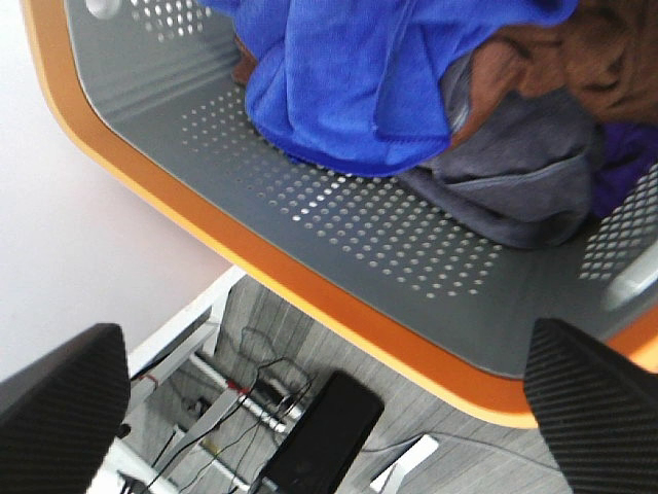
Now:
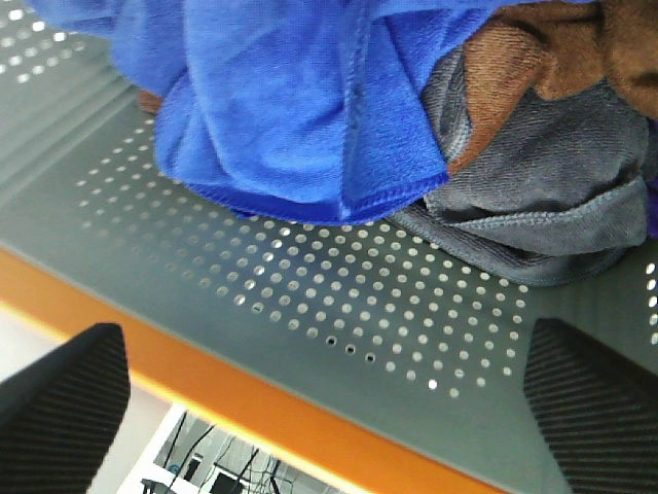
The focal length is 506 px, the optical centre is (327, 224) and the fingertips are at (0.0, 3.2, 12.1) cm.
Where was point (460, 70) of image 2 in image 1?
[467, 69]
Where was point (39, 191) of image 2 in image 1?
[156, 115]
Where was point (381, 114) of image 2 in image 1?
[408, 86]
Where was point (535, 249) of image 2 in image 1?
[507, 211]
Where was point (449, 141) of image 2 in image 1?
[454, 116]
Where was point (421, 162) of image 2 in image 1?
[431, 123]
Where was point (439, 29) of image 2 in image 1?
[456, 37]
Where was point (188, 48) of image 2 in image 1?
[288, 21]
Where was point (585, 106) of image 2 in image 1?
[549, 105]
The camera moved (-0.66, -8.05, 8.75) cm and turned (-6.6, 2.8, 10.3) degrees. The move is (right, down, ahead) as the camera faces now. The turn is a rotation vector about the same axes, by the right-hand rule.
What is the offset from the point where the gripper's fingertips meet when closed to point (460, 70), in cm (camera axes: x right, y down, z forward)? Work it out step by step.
In image 1: (467, 69)
Lens distortion: small
With the camera's turn undone = (467, 69) rotated by (6.6, -2.8, -10.3) degrees = (410, -17)
Shift in y = -17 - 70 = -87 px
Pixels from centre = -17 - 224 = -241 px
Depth = (focal length · move down - pixels from centre · move ahead) / shift = (506 · (-8.05) - (-241) · 8.75) / (-87) = (-4073.3 - (-2108.75)) / (-87) = -1964.55 / (-87) = 22.6 cm
Right of the camera = (x - centre x) · depth / focal length = (460 - 327) · 22.6 / 506 = 5.9 cm
Down from the camera = (y - centre y) · depth / focal length = (70 - 224) · 22.6 / 506 = -6.9 cm
Offset = (right, down, depth) - fingertips = (5.9, -6.9, 22.6) - (0.0, 3.2, 12.1) = (5.9, -10.1, 10.5) cm
Between the fingers? no
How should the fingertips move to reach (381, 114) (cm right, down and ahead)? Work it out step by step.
In image 1: (408, 86)
Lens distortion: small
With the camera's turn undone = (408, 86) rotated by (6.6, -2.8, -10.3) degrees = (354, 12)
Shift in y = 12 - 114 = -102 px
Pixels from centre = 12 - 224 = -212 px
Depth = (focal length · move down - pixels from centre · move ahead) / shift = (506 · (-8.05) - (-212) · 8.75) / (-102) = (-4073.3 - (-1855)) / (-102) = -2218.3 / (-102) = 21.7 cm
Right of the camera = (x - centre x) · depth / focal length = (381 - 327) · 21.7 / 506 = 2.3 cm
Down from the camera = (y - centre y) · depth / focal length = (114 - 224) · 21.7 / 506 = -4.7 cm
Offset = (right, down, depth) - fingertips = (2.3, -4.7, 21.7) - (0.0, 3.2, 12.1) = (2.3, -7.9, 9.6) cm
Between the fingers? no
